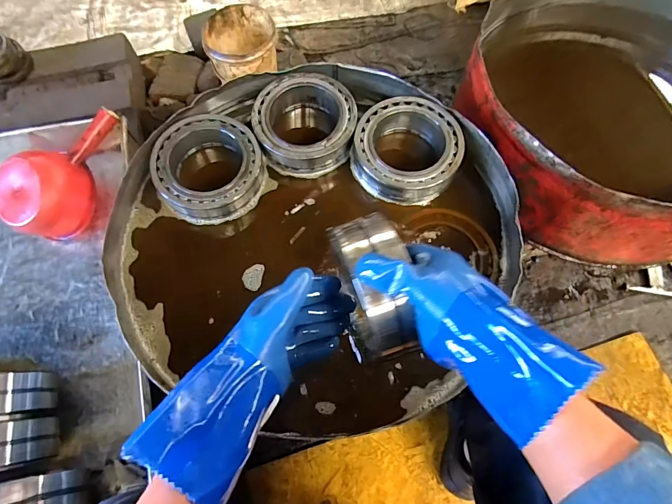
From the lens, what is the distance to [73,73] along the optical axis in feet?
2.896

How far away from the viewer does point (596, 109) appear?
0.986 m

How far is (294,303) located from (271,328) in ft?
0.106

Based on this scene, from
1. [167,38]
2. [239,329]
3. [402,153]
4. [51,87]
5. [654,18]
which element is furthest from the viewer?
[167,38]

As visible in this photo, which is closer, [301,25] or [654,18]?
[654,18]

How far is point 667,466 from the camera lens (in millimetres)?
276

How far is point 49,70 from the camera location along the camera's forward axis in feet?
2.839

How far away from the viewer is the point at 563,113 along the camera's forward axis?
1.082m

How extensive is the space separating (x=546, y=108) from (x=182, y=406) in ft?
3.985

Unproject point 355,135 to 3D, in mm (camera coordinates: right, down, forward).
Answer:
(28, -176, 581)

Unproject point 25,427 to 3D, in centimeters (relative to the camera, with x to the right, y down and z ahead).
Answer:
(-46.3, 26.2, 54.5)

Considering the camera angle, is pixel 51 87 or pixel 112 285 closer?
pixel 112 285

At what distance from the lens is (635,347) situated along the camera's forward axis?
799 mm

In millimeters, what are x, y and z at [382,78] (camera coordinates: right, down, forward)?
(74, -282, 624)

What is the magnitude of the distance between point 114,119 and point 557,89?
1096mm

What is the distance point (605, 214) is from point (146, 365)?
67.2 centimetres

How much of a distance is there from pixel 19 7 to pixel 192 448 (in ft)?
4.590

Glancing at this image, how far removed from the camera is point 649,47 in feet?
2.603

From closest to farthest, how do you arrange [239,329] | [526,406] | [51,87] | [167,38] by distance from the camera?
[526,406]
[239,329]
[51,87]
[167,38]

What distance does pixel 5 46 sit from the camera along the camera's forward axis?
0.786 metres

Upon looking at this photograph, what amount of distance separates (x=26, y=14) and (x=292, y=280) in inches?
50.72

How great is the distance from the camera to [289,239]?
1.823 ft

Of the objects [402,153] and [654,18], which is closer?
[402,153]
